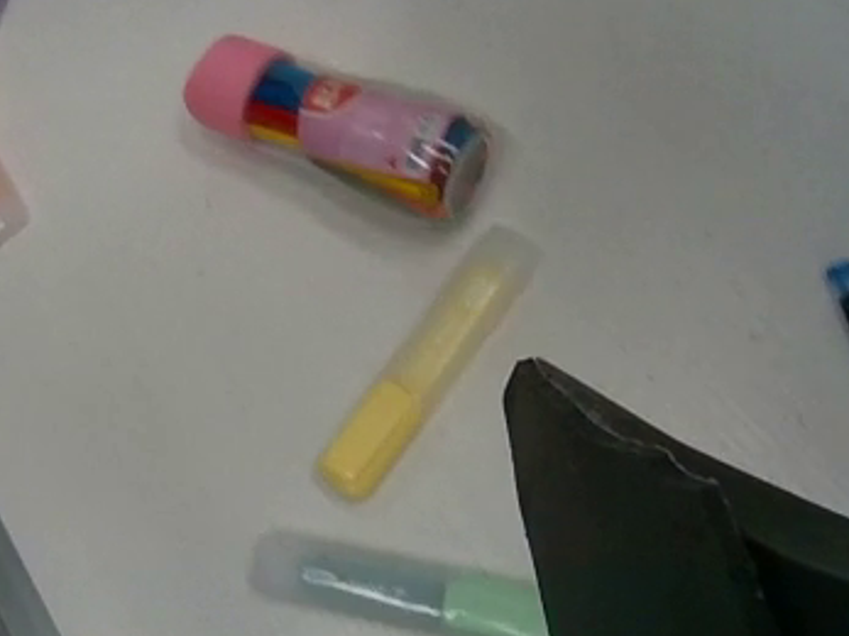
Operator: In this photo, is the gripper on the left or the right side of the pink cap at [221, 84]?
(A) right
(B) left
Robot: A
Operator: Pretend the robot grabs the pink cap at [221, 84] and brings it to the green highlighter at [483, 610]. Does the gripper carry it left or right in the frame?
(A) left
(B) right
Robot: B
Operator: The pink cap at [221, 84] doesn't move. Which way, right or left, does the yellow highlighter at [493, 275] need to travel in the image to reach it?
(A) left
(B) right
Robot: A
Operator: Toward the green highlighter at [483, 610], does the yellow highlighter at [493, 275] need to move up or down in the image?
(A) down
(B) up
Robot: A
